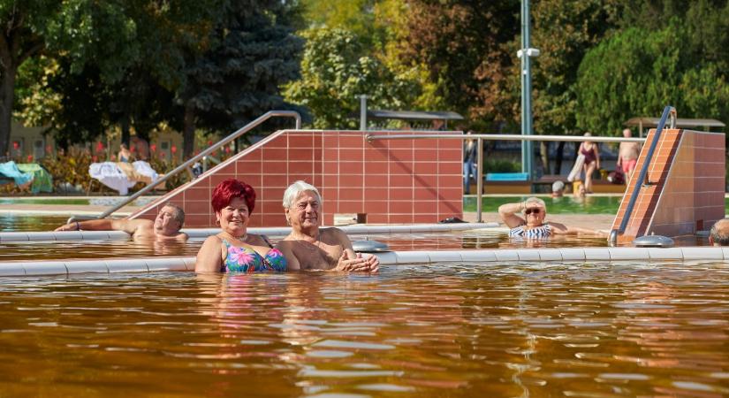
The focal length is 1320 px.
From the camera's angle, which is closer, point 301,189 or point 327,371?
point 327,371

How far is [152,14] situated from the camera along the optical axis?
43312mm

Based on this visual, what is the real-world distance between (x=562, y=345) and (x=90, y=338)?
7.28 feet

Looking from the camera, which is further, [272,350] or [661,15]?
[661,15]

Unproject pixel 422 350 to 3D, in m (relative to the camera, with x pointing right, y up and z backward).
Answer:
(0.26, -0.67, -5.85)

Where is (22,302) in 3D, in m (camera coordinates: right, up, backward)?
(-2.04, -0.62, -7.89)

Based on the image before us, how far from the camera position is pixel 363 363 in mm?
5484

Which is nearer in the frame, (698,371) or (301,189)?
(698,371)

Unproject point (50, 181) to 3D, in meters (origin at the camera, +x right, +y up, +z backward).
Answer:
(-8.42, 0.46, -35.53)

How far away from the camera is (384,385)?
4965 mm

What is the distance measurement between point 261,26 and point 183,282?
39.8m

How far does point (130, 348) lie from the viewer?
5926mm

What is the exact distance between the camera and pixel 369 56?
255ft

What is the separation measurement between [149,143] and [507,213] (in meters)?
39.9

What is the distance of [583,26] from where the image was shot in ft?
185

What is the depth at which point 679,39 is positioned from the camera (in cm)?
5134

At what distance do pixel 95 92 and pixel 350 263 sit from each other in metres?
41.0

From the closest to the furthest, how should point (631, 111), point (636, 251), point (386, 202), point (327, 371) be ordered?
point (327, 371), point (636, 251), point (386, 202), point (631, 111)

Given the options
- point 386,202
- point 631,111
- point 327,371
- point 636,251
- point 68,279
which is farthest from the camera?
point 631,111

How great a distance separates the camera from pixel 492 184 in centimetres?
3566

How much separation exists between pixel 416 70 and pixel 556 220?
46.1 m

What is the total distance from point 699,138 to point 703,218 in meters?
1.11

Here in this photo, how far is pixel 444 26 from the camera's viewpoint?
187 feet
